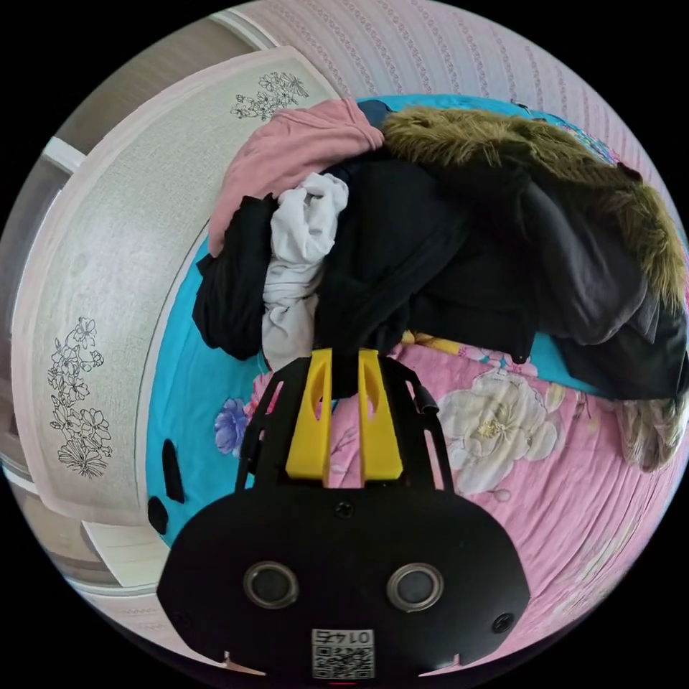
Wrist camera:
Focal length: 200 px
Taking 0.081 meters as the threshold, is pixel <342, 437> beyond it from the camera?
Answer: yep
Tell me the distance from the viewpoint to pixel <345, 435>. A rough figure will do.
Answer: about 0.19 meters
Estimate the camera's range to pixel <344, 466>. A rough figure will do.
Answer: about 0.18 meters
